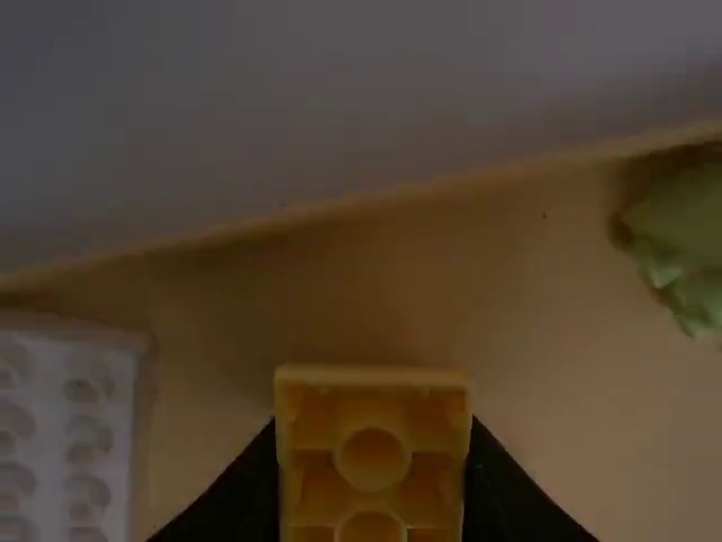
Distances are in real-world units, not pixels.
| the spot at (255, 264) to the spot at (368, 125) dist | 36 mm |
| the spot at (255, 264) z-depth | 91 mm |
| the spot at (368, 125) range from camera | 87 mm |
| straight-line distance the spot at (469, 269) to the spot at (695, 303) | 43 mm |
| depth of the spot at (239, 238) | 89 mm |
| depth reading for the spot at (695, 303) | 83 mm |
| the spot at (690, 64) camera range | 84 mm |
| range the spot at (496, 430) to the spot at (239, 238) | 76 mm |
